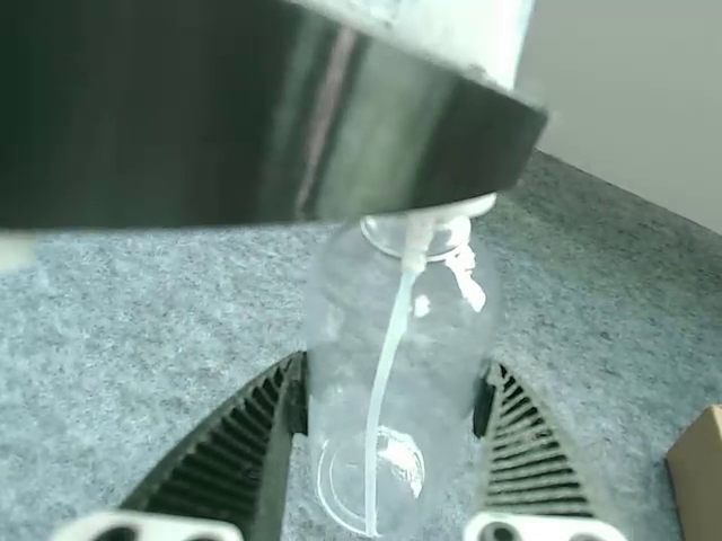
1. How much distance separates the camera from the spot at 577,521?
7.7 cm, roughly.
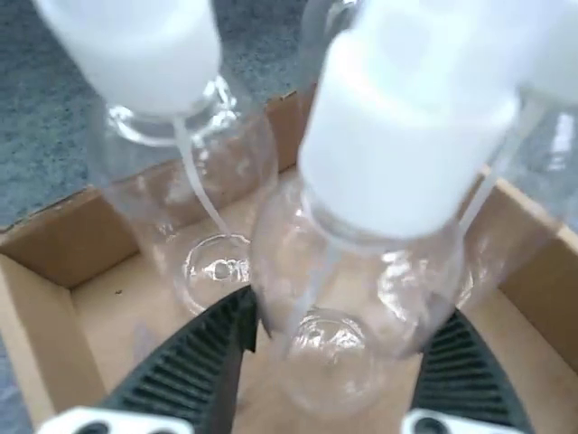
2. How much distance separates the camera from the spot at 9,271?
12.6 cm, roughly.
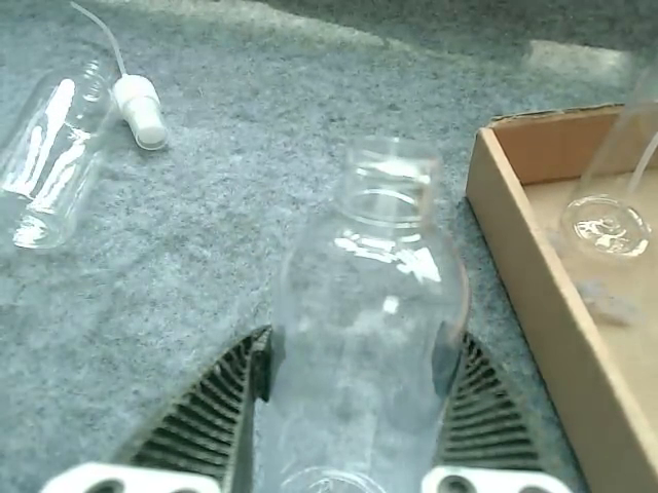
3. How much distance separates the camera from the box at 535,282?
16.8 cm, roughly.
